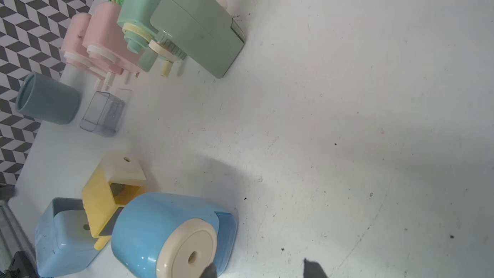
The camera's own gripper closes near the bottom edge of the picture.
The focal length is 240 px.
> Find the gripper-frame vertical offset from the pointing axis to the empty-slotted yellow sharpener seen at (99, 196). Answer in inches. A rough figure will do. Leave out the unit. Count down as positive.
3
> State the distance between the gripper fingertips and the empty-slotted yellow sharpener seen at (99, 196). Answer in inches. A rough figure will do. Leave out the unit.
9
